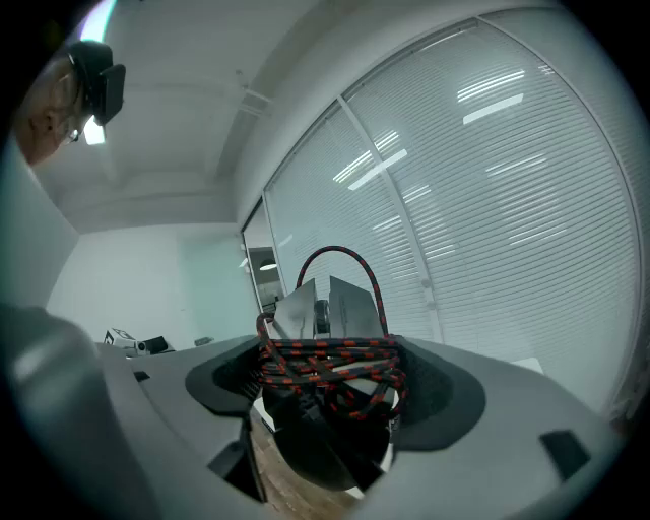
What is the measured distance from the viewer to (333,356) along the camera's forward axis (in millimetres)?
80

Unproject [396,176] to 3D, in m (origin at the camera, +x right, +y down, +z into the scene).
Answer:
(0.369, -0.434, 0.707)

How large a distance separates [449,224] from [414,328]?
0.553 meters

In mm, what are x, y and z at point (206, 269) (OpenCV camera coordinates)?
(-1704, 153, 1864)

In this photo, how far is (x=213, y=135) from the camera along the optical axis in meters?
1.595

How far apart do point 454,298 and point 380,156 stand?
0.825 meters

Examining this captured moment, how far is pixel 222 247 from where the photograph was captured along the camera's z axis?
207.4 centimetres

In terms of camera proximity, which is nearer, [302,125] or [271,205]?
[302,125]

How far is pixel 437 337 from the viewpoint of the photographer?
2.077 feet

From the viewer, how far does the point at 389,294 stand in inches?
31.87

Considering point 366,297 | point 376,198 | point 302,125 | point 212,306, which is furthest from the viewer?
point 212,306

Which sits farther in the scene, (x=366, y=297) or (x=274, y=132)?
(x=274, y=132)

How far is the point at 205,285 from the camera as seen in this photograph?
1.797 m

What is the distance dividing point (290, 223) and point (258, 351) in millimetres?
1352

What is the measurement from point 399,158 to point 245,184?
6.852 feet

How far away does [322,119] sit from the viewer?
98.7 centimetres

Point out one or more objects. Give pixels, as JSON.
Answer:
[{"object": "red-and-black cable", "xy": [330, 365]}, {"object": "mouse", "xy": [322, 317]}]

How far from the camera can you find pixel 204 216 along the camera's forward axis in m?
2.037
